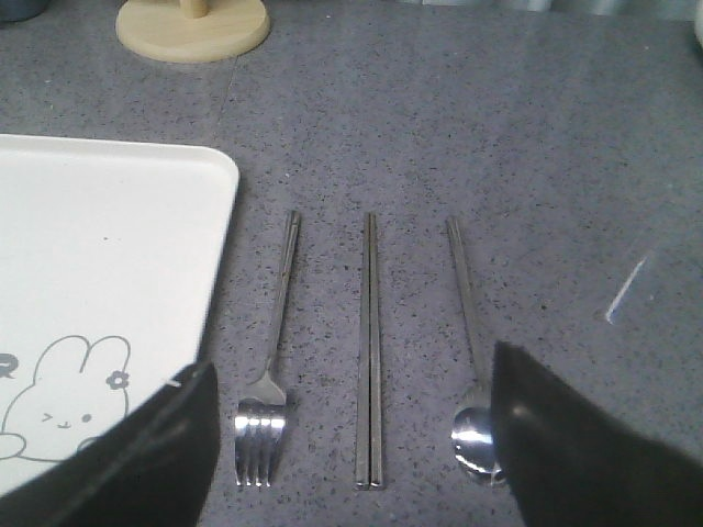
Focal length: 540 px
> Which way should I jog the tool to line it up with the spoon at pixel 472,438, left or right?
Hmm, right.
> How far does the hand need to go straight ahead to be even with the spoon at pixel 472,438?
13.2cm in the pointing direction.
